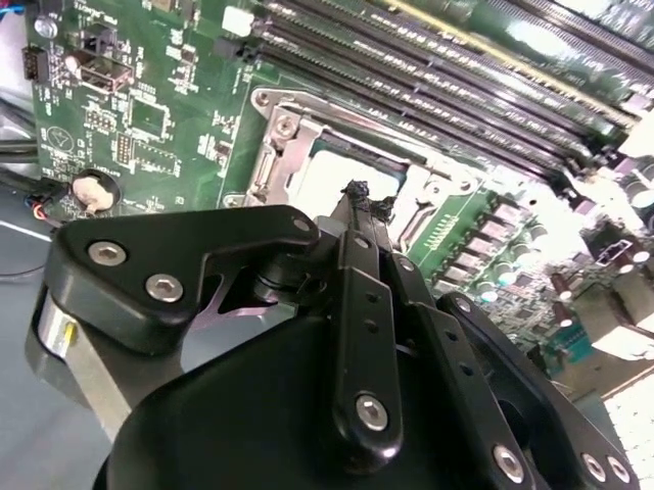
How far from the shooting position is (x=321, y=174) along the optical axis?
176 mm

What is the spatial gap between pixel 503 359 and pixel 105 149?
18.7cm

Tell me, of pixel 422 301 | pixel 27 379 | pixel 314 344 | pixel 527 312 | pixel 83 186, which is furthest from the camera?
pixel 527 312

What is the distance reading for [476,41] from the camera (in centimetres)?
14.0

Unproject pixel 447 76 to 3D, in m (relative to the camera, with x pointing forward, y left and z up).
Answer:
(0.149, -0.045, 0.062)

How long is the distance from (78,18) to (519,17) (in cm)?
16.0

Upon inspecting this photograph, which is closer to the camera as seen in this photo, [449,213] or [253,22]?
[253,22]

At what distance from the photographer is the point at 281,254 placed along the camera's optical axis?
106mm

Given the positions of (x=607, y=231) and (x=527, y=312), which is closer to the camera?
(x=607, y=231)

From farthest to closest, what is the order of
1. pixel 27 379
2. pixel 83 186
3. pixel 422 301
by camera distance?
pixel 83 186 > pixel 27 379 > pixel 422 301

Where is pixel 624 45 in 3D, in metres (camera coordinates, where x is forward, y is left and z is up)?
(0.129, -0.096, 0.064)

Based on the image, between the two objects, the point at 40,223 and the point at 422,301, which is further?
the point at 40,223

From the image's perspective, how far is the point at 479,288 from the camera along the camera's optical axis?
211 mm

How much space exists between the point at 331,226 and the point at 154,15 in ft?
0.344

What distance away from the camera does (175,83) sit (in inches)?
6.51

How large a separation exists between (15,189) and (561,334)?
1.060 ft

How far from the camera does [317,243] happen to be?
0.372ft

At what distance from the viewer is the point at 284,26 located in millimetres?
144

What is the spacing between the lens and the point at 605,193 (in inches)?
6.08

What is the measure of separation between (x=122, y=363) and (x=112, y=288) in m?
0.013

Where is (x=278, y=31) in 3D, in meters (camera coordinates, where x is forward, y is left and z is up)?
(0.144, 0.017, 0.076)

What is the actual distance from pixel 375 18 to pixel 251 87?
5.5cm

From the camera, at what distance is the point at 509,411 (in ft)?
0.314
